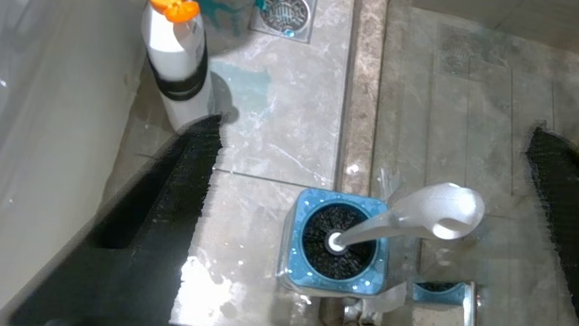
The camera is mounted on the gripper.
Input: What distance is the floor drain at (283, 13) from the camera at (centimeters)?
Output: Estimated at 70.4 centimeters.
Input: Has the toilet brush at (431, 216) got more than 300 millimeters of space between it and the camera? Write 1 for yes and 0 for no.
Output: 0
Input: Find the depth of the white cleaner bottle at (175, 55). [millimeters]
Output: The camera is 419 millimeters from the white cleaner bottle at (175, 55).
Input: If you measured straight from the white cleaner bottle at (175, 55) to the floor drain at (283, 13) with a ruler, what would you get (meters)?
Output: Just about 0.335 meters.
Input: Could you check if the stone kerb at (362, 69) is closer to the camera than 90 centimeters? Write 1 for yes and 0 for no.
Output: 1
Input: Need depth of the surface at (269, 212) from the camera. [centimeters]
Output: About 61.0 centimeters.
